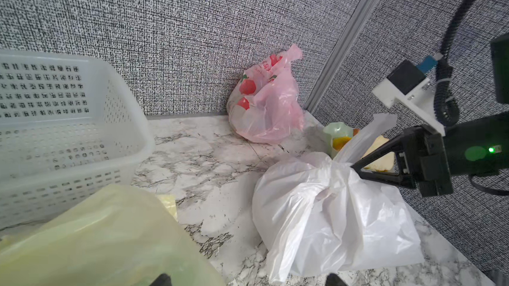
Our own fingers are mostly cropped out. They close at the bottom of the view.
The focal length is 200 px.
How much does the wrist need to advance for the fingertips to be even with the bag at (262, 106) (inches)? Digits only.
16.9
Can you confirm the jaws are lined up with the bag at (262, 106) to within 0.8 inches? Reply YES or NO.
NO
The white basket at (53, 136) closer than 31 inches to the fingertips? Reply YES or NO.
YES
